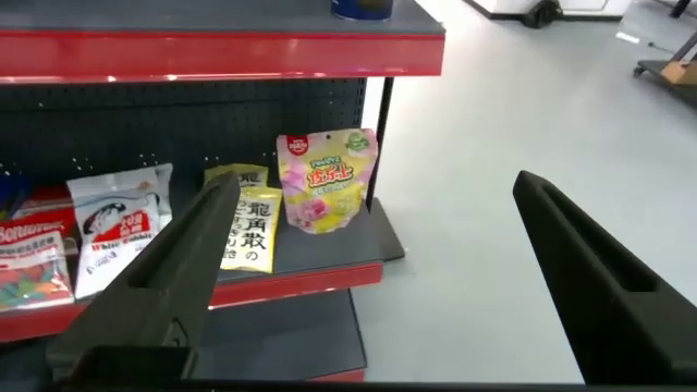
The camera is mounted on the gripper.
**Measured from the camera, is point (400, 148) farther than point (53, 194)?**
yes

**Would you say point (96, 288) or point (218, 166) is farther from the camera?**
point (218, 166)

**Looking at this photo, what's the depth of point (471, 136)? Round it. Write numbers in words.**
one hundred eighty-seven centimetres

